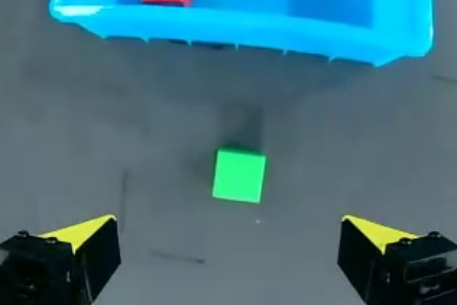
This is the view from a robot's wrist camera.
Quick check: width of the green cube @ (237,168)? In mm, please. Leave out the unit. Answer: 31
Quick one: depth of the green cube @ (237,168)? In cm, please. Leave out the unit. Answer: 18.8
